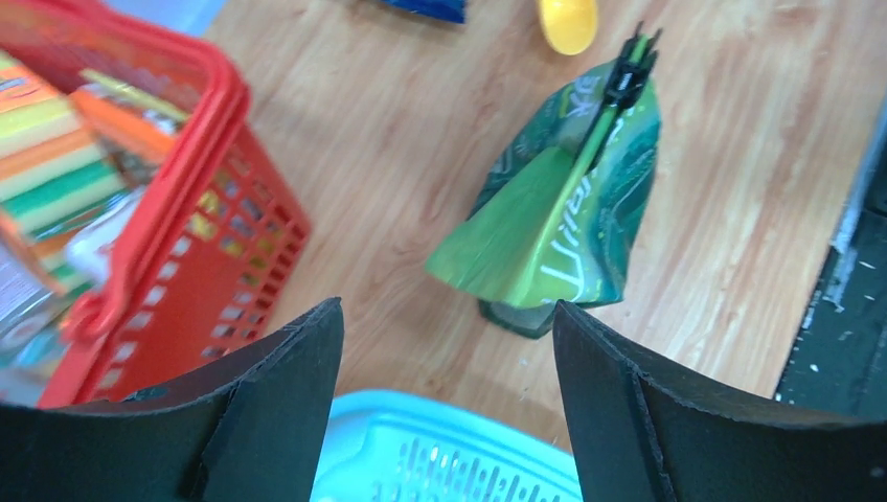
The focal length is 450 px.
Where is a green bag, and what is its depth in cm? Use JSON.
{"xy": [537, 251], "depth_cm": 25.5}
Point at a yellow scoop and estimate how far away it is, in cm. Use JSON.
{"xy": [568, 39], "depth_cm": 45.0}
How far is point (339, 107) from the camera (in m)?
0.495
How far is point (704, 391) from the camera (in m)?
0.079
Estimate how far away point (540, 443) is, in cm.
31.2
